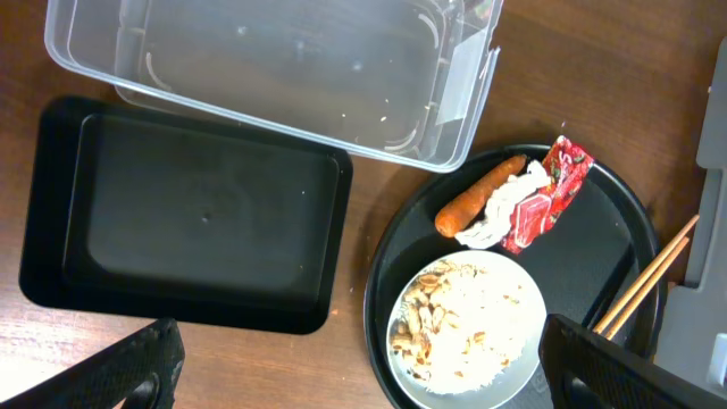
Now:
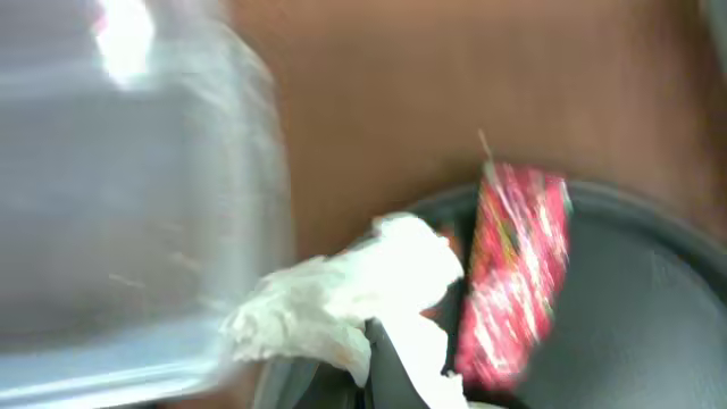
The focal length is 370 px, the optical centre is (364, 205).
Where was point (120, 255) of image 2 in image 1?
[345, 103]
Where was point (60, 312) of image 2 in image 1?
[298, 122]
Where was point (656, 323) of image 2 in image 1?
[603, 261]
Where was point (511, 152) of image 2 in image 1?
[574, 141]
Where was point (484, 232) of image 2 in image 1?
[549, 175]
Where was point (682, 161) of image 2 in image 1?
[653, 185]
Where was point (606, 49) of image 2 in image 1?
[645, 106]
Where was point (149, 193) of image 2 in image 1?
[374, 74]
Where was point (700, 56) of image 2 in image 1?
[688, 132]
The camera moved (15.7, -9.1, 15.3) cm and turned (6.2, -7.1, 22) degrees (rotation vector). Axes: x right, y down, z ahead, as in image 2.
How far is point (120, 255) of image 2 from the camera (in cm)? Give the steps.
Same point in image 1: (345, 103)
Lens distortion: small
Without the rotation = (345, 103) rotated by (-6.2, 7.1, -22) degrees = (361, 150)
Disparity in x = 361 - 120 = 241 px
Pixels from centre = 361 - 364 = -3 px
Depth = (focal length * move right - pixels from centre * move ahead) / disparity = (370 * 15.7 - (-3) * 15.3) / 241 = (5809 - (-45.9)) / 241 = 5854.9 / 241 = 24.3 cm
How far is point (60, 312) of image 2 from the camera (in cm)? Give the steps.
Same point in image 1: (298, 122)
Lens distortion: small
Without the rotation = (298, 122) rotated by (-6.2, 7.1, -22) degrees = (326, 184)
Disparity in x = 326 - 60 = 266 px
Pixels from centre = 326 - 364 = -38 px
Depth = (focal length * move right - pixels from centre * move ahead) / disparity = (370 * 15.7 - (-38) * 15.3) / 266 = (5809 - (-581.4)) / 266 = 6390.4 / 266 = 24.0 cm
